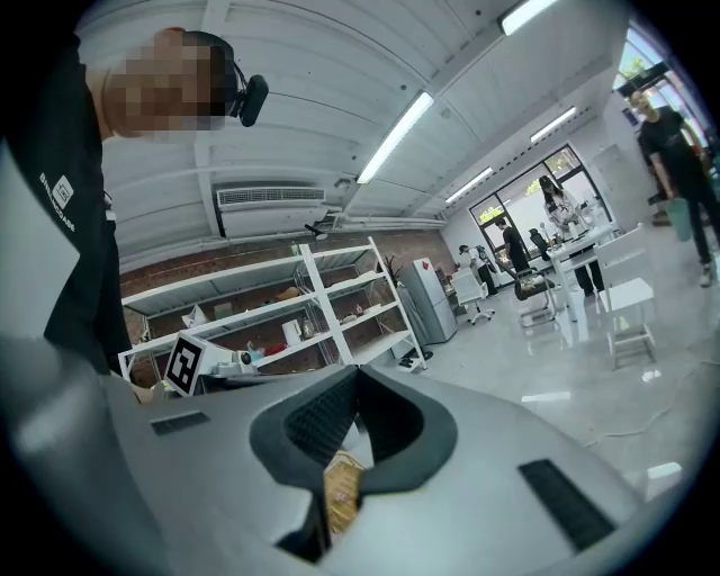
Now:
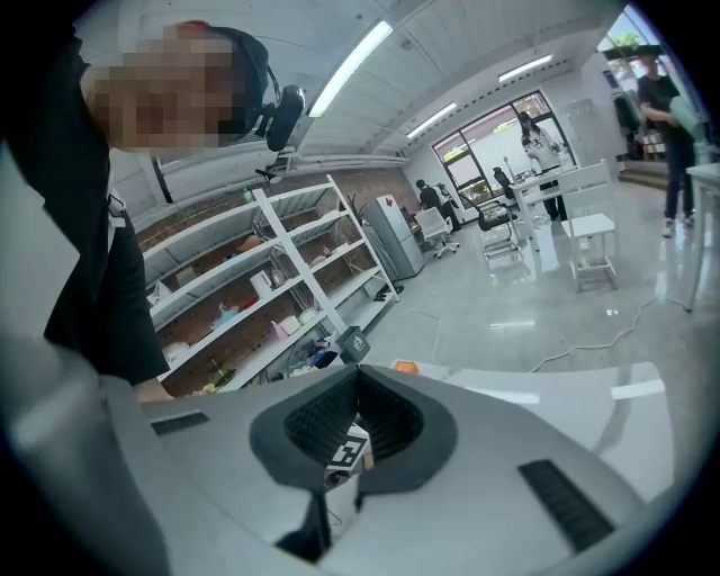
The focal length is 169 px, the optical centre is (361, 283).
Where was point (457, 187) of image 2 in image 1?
[493, 249]
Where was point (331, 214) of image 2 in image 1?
[368, 274]
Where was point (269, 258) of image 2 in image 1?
[304, 307]
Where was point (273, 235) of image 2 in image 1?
[312, 288]
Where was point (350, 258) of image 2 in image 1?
[381, 317]
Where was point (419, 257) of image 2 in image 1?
[451, 321]
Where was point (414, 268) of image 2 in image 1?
[445, 333]
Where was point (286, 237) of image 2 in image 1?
[323, 293]
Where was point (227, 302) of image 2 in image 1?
[256, 340]
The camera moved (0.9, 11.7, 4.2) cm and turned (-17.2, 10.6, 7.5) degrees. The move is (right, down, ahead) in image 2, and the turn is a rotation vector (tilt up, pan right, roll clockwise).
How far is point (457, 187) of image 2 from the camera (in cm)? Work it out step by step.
Match in image 1: (493, 249)
Lens distortion: too large to triangulate
Depth ≈ 418.8 cm
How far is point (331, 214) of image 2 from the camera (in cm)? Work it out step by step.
Match in image 1: (368, 274)
Lens distortion: small
Corrected for the turn = (368, 274) rotated by (17.2, -10.6, -7.5) degrees = (331, 221)
Parallax in y = 221 - 214 = 7 px, too small to triangulate
Depth ≈ 196.5 cm
